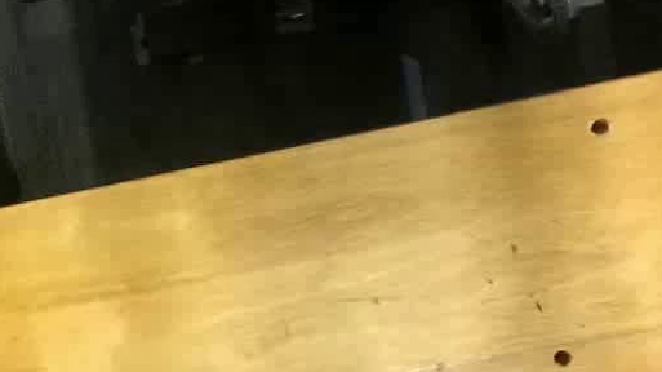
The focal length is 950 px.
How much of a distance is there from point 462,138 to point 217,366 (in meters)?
0.195

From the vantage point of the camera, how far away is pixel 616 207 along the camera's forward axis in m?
0.564

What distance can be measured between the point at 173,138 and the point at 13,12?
0.333 metres

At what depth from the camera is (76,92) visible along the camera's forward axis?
1517 millimetres

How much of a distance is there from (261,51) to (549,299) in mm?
1011

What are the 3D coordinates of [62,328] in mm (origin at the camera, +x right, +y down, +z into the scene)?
(-165, 87, 563)

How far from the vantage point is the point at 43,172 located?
1520 mm

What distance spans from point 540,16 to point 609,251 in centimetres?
92.2

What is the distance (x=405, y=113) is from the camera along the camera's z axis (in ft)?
4.952

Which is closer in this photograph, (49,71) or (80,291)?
(80,291)

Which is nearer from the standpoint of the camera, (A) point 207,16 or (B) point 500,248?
(B) point 500,248

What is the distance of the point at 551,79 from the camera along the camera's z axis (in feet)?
4.938

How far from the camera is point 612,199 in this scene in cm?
56.4

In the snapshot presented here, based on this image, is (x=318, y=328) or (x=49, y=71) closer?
(x=318, y=328)

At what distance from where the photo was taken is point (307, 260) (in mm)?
562

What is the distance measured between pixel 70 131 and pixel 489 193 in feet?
3.575

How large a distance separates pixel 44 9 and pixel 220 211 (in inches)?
42.36

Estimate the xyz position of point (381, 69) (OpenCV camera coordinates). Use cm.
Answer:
(7.3, -17.7, 150.9)

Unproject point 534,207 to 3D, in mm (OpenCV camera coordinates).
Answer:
(114, 13, 563)

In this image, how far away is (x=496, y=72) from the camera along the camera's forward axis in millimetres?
1507

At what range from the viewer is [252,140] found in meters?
1.515
